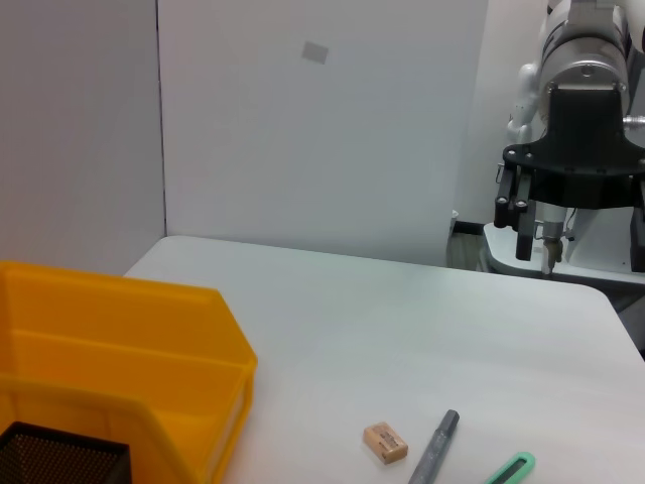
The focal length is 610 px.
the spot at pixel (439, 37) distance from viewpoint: 74.2 cm
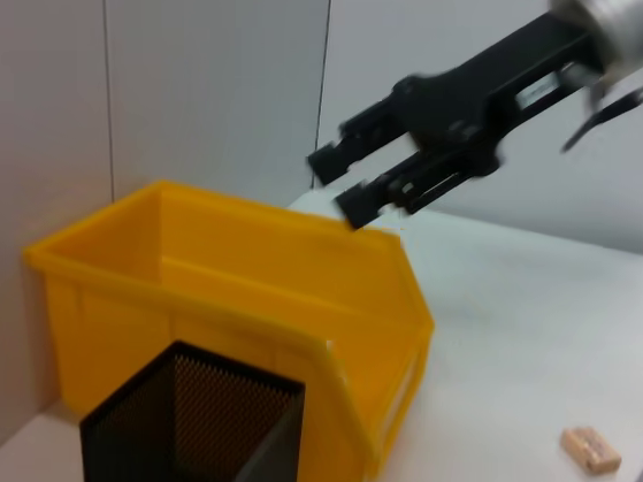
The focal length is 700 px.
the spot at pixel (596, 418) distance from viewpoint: 49.9 cm
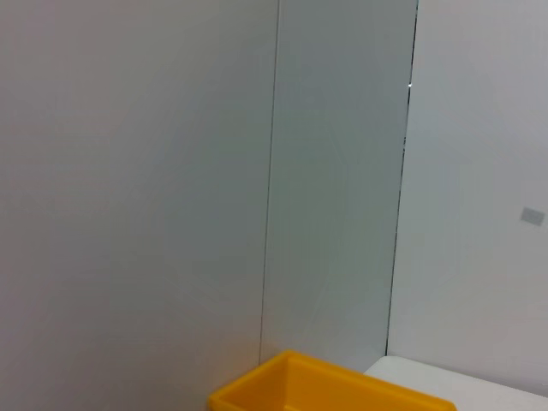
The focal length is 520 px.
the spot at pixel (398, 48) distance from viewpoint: 75.6 cm
